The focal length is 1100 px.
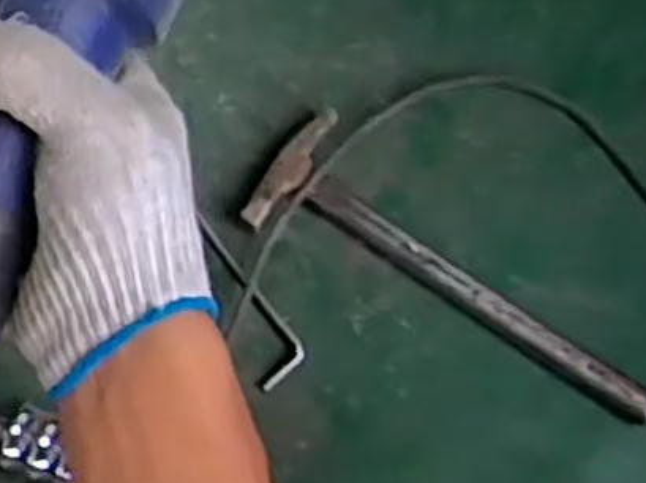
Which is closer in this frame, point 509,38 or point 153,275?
point 153,275

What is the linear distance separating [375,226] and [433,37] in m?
0.148

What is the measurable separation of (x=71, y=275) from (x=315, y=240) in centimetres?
39.3

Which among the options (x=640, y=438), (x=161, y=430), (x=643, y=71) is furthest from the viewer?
(x=643, y=71)

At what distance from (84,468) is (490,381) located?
0.410m

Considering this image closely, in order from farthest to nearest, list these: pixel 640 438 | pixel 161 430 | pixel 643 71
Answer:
pixel 643 71 > pixel 640 438 > pixel 161 430

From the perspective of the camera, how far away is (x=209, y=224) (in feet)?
2.463

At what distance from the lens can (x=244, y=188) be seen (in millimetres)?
746

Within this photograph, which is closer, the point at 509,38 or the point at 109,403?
the point at 109,403

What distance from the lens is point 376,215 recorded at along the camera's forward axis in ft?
2.399

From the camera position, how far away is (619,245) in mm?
747

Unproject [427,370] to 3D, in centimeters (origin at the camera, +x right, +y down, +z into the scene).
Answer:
(6.9, 8.5, 72.9)

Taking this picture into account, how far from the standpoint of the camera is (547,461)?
0.714 meters

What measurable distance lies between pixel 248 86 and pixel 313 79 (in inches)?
1.82

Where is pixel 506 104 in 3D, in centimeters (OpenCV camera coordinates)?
(12.4, -9.3, 75.7)

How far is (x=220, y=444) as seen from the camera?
353mm

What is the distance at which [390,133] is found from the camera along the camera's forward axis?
2.485 feet

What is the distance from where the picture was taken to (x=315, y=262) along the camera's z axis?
74.1 centimetres

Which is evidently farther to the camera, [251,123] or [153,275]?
[251,123]

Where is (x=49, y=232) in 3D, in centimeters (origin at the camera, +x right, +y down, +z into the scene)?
(-8.9, -0.3, 35.3)

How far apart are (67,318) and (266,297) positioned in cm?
38.6

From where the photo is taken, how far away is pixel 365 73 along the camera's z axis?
763 millimetres

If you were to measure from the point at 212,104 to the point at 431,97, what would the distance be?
5.93 inches
